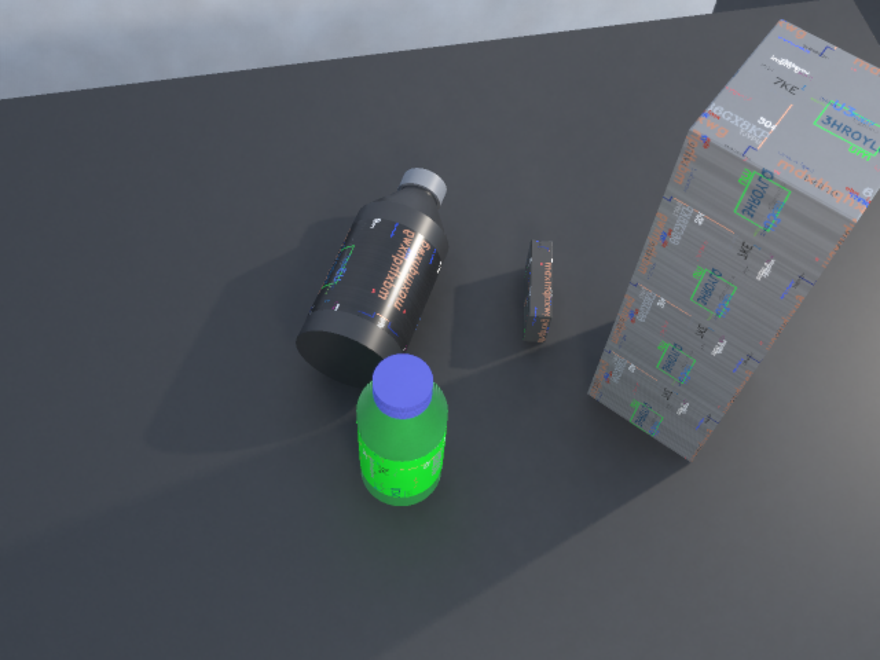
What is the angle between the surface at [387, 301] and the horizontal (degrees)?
29
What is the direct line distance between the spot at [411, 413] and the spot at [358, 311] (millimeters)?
100
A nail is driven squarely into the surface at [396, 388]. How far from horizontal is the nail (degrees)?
90
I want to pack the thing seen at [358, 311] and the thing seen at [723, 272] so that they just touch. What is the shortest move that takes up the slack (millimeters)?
111
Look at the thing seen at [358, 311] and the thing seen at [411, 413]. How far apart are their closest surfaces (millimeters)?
20
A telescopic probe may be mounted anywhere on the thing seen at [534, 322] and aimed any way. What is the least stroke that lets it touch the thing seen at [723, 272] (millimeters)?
41
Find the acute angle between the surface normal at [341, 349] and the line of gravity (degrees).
90
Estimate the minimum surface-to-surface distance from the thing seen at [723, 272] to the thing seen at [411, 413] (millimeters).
101
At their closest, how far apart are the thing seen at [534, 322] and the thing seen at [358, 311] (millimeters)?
52
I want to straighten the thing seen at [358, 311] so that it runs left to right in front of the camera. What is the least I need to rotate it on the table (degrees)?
71
